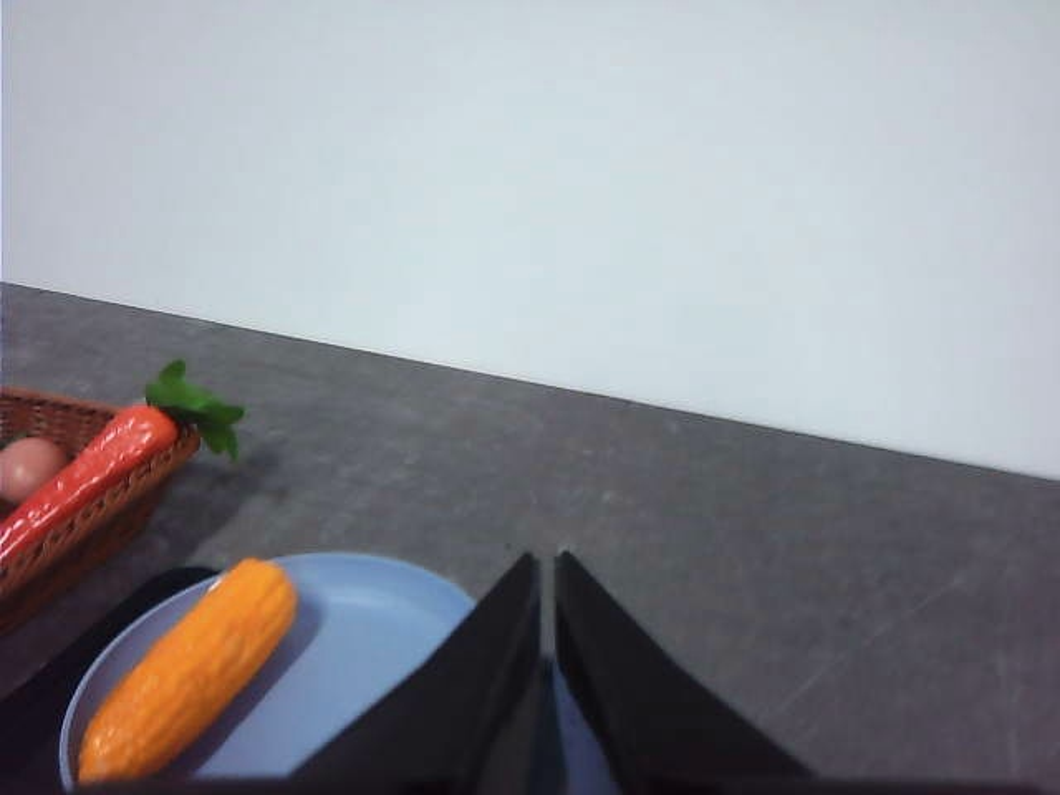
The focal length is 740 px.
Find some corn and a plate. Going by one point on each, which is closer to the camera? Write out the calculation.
Corn: at (186, 668), depth: about 34.0 cm
Plate: at (355, 664), depth: about 40.7 cm
Comparison: 34.0 < 40.7
Answer: corn
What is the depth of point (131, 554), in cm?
48.4
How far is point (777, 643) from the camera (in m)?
0.462
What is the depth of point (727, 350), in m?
0.728
